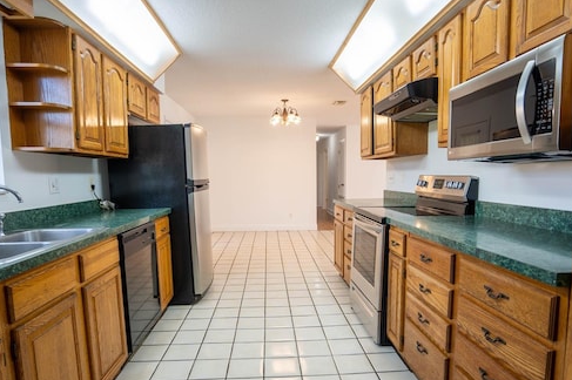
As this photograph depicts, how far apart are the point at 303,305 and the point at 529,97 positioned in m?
2.23

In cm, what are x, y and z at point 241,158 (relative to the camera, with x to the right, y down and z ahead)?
(-91, -62, 656)

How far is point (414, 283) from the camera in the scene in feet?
5.59

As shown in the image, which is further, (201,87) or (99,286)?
(201,87)

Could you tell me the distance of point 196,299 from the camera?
9.66ft

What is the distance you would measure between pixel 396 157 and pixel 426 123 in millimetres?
457

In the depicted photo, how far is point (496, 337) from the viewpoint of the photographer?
1.08 metres

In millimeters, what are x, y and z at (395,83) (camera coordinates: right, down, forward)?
(914, -878, 2704)

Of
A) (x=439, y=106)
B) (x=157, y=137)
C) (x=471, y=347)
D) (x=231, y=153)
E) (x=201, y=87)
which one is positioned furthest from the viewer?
(x=231, y=153)

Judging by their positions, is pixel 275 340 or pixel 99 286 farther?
pixel 275 340

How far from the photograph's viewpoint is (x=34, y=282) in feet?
3.84

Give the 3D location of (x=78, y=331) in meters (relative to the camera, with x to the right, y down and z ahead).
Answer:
(-0.95, 0.65, 1.42)

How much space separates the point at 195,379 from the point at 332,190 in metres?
7.63

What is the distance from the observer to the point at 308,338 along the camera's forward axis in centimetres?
223

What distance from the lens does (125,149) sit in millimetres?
2657

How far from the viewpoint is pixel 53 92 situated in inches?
77.6

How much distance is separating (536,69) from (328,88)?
335 centimetres

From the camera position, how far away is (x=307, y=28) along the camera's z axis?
8.85 ft

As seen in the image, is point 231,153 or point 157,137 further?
point 231,153

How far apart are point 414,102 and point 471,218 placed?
2.92ft

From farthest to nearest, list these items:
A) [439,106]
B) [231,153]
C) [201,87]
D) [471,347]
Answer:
[231,153], [201,87], [439,106], [471,347]

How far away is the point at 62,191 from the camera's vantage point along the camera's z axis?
228cm

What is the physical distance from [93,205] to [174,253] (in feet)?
2.53
